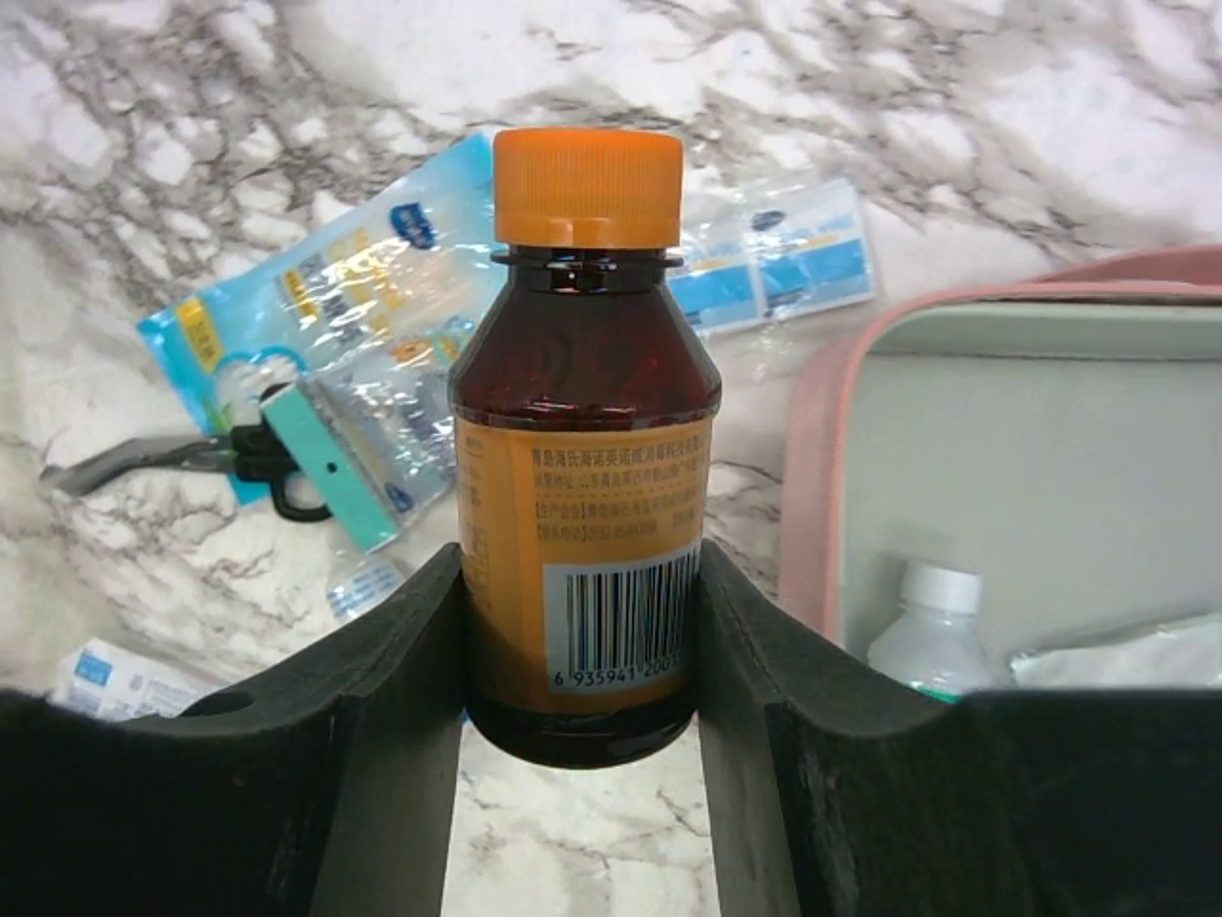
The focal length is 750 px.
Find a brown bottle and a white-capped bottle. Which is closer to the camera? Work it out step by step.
Brown bottle: pixel (583, 440), depth ~ 10.4 cm
White-capped bottle: pixel (930, 621), depth ~ 28.9 cm
Depths: 10.4 < 28.9
Answer: brown bottle
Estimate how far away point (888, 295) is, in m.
0.331
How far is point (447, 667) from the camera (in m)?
0.115
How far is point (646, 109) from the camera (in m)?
0.337
